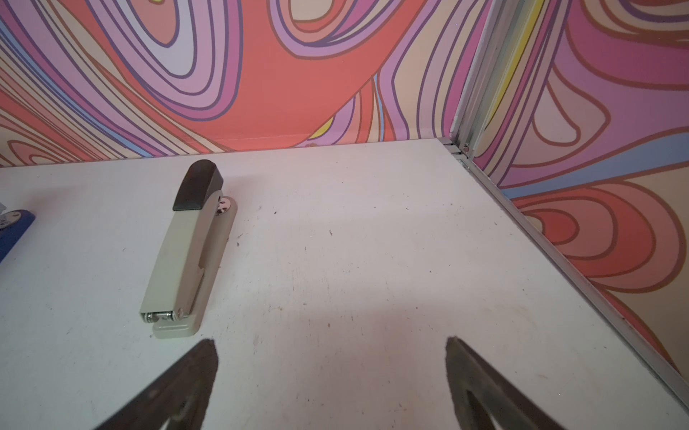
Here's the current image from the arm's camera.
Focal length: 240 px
- sensor-to-pixel x=556, y=310 distance: 20.8 cm
- pixel x=56, y=135 camera distance: 37.3 cm
- pixel x=311, y=287 observed depth: 21.9 cm
